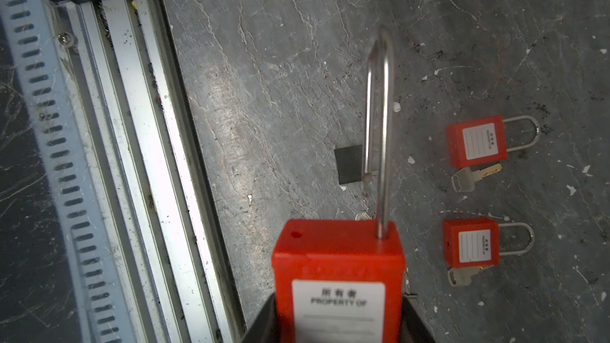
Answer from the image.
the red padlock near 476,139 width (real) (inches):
1.5
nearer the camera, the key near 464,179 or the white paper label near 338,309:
white paper label
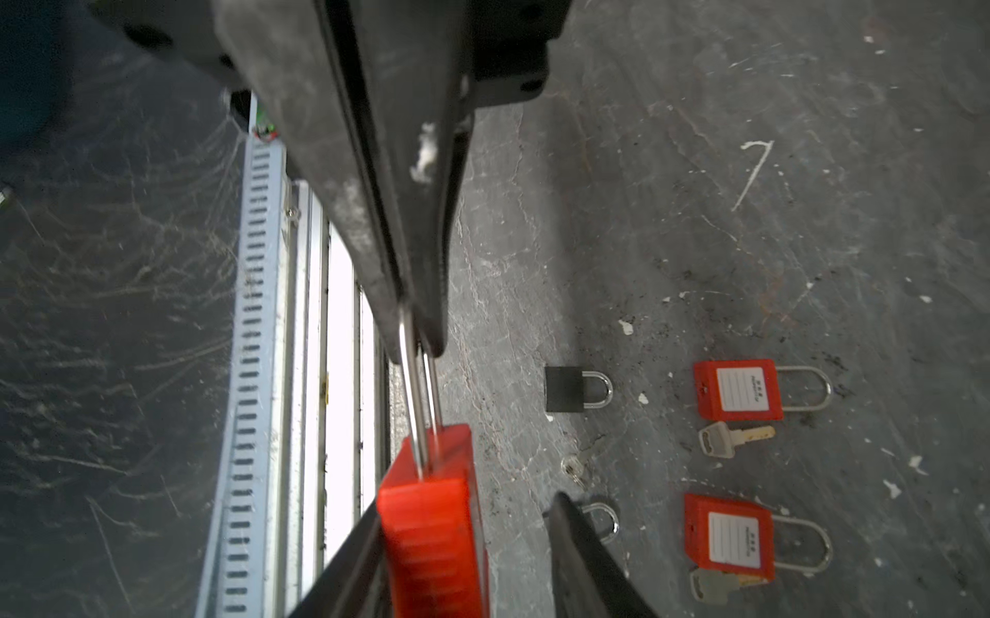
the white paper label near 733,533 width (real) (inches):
1.2
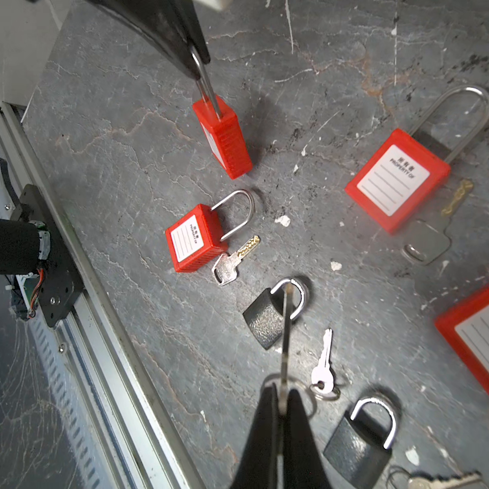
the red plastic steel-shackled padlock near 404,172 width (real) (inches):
1.2
